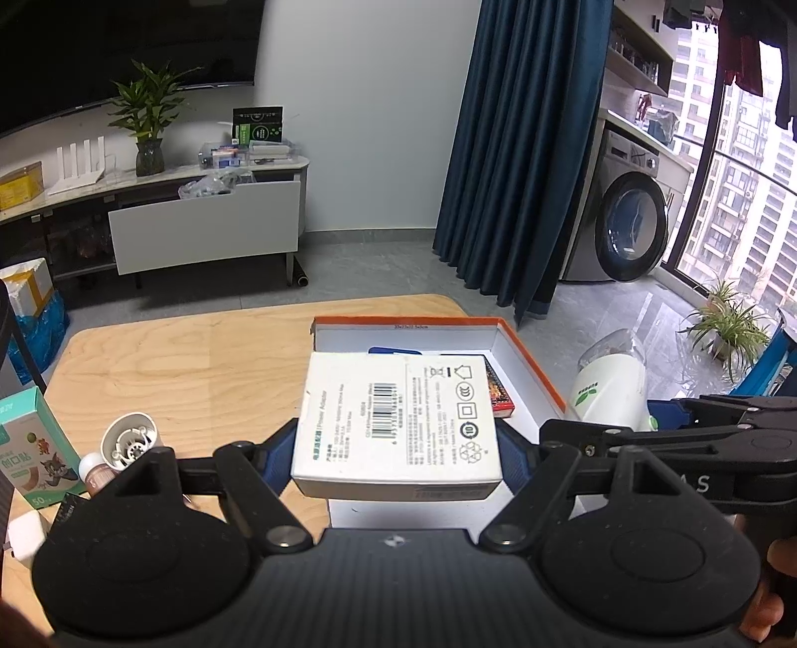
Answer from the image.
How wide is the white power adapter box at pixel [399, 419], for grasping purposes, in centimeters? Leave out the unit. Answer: 7.3
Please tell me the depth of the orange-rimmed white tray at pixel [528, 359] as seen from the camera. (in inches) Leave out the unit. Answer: 15.6
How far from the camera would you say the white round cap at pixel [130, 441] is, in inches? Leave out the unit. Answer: 9.0
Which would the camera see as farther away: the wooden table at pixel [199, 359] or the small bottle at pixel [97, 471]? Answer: wooden table
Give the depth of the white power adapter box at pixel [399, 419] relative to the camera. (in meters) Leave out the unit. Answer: 0.135
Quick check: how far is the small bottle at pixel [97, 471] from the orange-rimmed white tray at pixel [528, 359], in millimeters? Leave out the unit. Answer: 436
